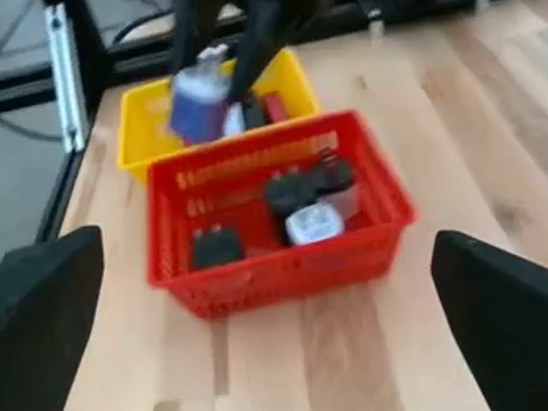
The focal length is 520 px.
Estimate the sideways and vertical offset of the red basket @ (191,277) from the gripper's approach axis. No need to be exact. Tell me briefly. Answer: Go 3 cm to the left and 11 cm down.
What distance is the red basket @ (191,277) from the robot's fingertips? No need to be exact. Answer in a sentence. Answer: From the fingertips, the distance to the red basket @ (191,277) comes to 19 cm.
